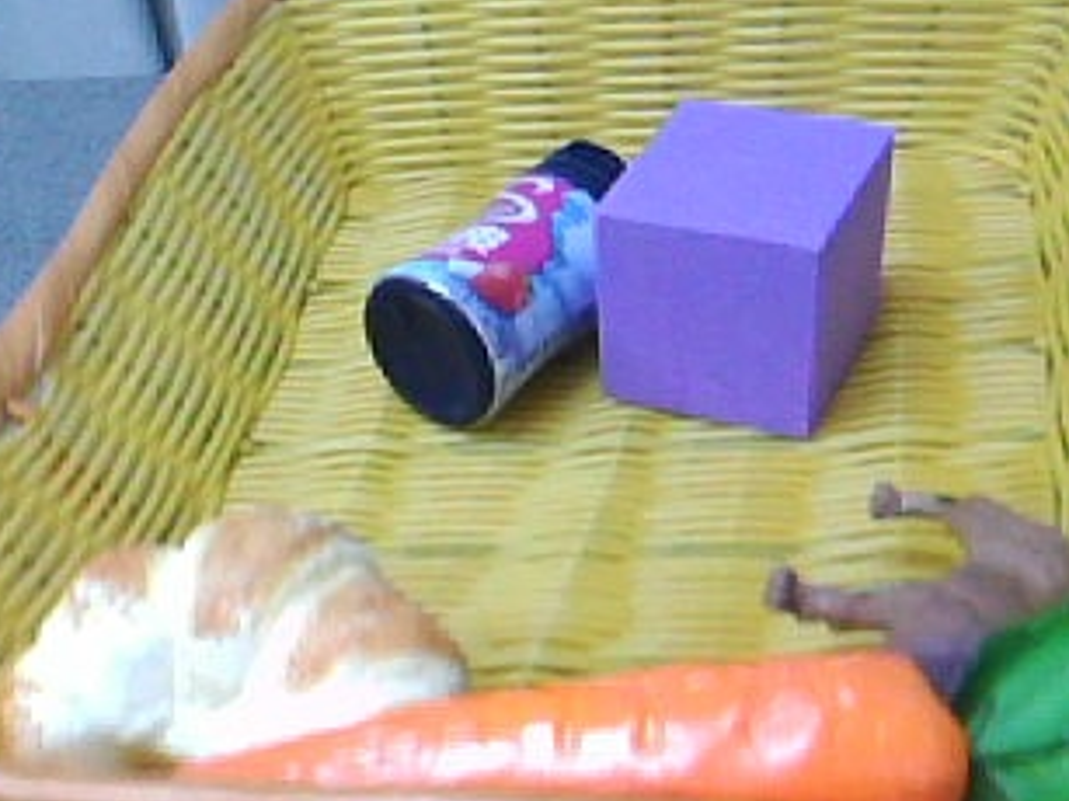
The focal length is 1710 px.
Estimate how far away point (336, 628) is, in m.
0.340
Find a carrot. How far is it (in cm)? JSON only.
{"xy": [847, 729], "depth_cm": 28.3}
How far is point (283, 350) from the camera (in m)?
0.515
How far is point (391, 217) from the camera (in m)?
0.571
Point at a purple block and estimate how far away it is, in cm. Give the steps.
Pixel: (736, 238)
Edges: (717, 414), (759, 107)
Apparent span = √((759 - 717)² + (414 - 107)²) = 310 px
Physical span ≈ 8.1 cm
Distance = focal length · physical span / apparent span = 1710 · 8.1 / 310 = 44.7 cm
